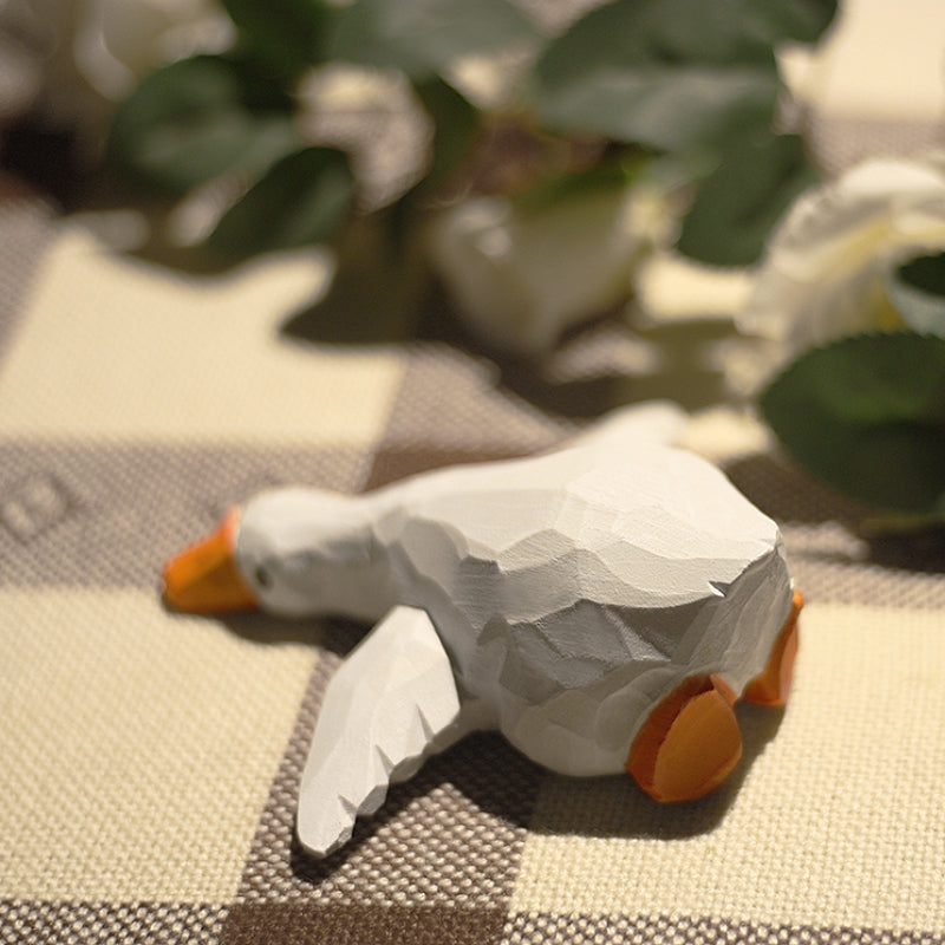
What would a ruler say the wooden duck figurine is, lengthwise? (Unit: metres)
0.083

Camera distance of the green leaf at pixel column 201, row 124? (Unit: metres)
0.340

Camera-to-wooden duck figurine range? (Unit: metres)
0.244

